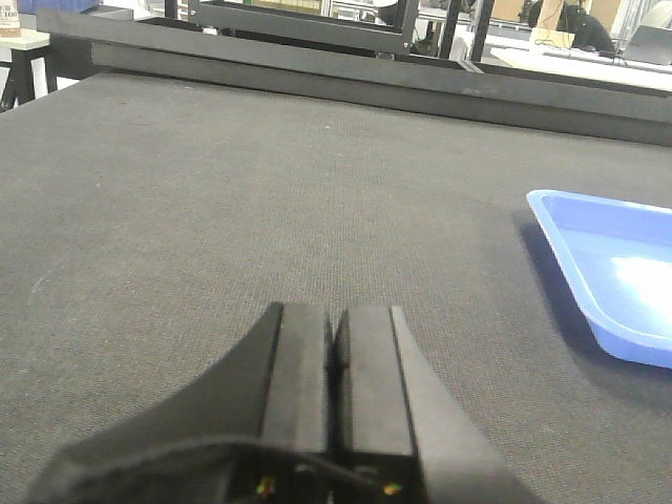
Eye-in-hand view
Pixel column 224, row 132 from pixel column 561, row 447, distance? Answer in centimeters.
around 53.9 cm
Pixel column 79, row 109 from pixel column 258, row 353, distance? Answer in centimeters.
around 71.9 cm
Pixel column 261, row 180 from pixel column 626, row 275, distance? Answer in centimeters.
around 36.5 cm
Is pixel column 626, row 275 or is pixel column 224, row 132 the farther one from the camera?
pixel column 224, row 132
What's the depth to pixel column 261, row 180? Answer in centimeters.
around 56.2 cm
Looking from the camera, how much further away is pixel column 79, row 109 than pixel column 258, row 353? Answer in centimeters.
around 61.8 cm
